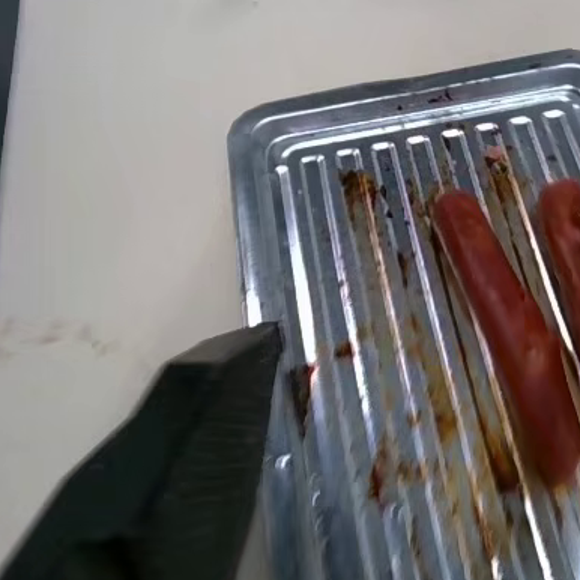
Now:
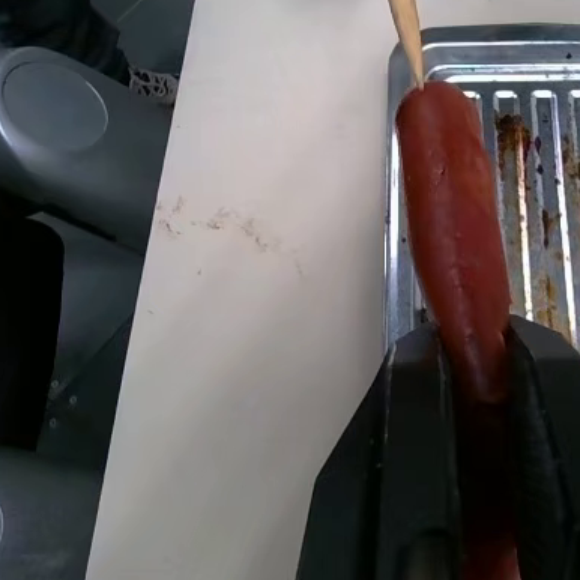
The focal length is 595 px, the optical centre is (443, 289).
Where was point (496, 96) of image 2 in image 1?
[338, 156]
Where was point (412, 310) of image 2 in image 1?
[279, 373]
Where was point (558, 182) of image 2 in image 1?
[408, 223]
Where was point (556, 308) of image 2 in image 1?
[425, 341]
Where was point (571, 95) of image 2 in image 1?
[408, 142]
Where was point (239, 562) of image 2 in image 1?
out of view
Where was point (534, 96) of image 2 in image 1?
[373, 149]
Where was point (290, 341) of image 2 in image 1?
hidden
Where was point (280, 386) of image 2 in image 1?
hidden
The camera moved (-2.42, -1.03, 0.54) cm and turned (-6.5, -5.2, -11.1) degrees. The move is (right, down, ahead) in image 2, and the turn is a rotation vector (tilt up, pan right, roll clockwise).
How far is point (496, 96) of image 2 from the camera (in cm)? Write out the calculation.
Same point in image 1: (338, 156)
Lens distortion: small
Corrected for the turn = (338, 156) rotated by (6.5, 5.2, 11.1) degrees = (425, 72)
Disparity in x = 425 − 496 = -71 px
Pixels from centre = 425 − 443 = -18 px
Depth = (focal length × move right − pixels from centre × move ahead) ÷ disparity = (595 × (-2.42) − (-18) × 0.54) ÷ (-71) = (-1439.9 − (-9.72)) ÷ (-71) = -1430.18 ÷ (-71) = 20.1 cm
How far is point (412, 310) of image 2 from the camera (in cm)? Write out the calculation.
Same point in image 1: (279, 373)
Lens distortion: small
Corrected for the turn = (279, 373) rotated by (6.5, 5.2, 11.1) degrees = (330, 277)
Disparity in x = 330 − 412 = -82 px
Pixels from centre = 330 − 443 = -113 px
Depth = (focal length × move right − pixels from centre × move ahead) ÷ disparity = (595 × (-2.42) − (-113) × 0.54) ÷ (-82) = (-1439.9 − (-61.02)) ÷ (-82) = -1378.88 ÷ (-82) = 16.8 cm
